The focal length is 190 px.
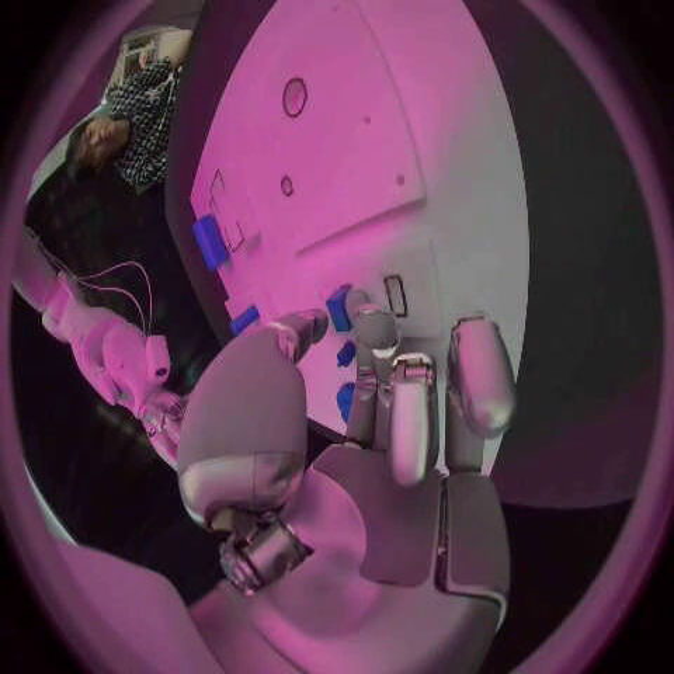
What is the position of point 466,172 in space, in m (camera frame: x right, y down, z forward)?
(0.063, -0.066, 0.069)

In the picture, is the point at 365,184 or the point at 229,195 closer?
the point at 365,184

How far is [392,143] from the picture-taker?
0.254ft

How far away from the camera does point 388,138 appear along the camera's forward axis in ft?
0.252

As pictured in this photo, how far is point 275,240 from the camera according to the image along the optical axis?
0.167 meters

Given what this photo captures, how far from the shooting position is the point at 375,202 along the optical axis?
97mm

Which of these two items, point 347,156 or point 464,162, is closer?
point 464,162

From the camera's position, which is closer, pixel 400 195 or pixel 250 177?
pixel 400 195

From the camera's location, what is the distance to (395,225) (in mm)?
103

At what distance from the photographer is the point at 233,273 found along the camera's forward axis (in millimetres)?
259

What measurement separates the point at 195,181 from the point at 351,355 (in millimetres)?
335

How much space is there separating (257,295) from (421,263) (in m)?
0.202

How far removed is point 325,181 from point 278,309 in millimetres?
136

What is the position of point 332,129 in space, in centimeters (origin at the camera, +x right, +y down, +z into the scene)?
(-0.5, -9.8, 8.8)

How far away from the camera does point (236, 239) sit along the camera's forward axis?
0.572ft

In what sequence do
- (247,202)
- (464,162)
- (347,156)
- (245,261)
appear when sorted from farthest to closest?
(245,261) → (247,202) → (347,156) → (464,162)

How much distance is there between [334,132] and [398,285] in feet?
0.283

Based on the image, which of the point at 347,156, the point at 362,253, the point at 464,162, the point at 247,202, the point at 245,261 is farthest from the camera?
the point at 245,261

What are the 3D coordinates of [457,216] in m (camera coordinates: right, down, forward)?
(0.062, -0.050, 0.082)

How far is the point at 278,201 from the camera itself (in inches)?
5.44

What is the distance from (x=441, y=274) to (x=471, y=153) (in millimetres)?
57

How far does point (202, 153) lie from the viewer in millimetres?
177

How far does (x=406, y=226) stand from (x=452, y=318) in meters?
0.054
